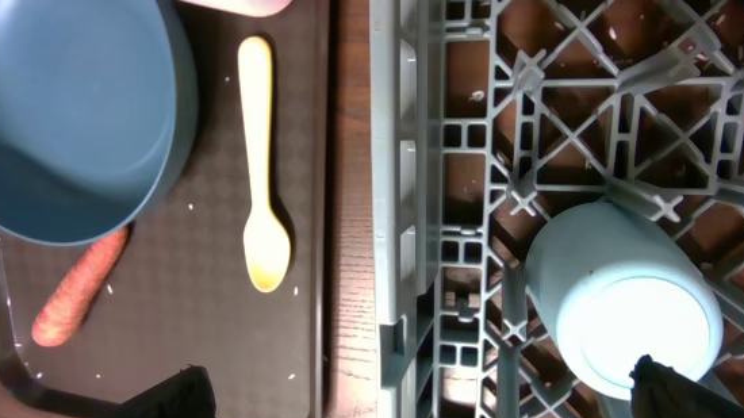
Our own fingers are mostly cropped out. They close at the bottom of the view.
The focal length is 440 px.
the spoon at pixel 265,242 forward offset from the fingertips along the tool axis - 193 mm
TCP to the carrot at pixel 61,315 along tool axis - 198 mm
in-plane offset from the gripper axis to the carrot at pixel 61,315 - left 264 mm and down 114 mm
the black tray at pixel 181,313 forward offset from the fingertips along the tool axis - 202 mm
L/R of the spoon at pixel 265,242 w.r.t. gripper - left
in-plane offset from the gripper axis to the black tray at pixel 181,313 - left 175 mm and down 113 mm
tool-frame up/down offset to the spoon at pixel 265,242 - down 51 mm
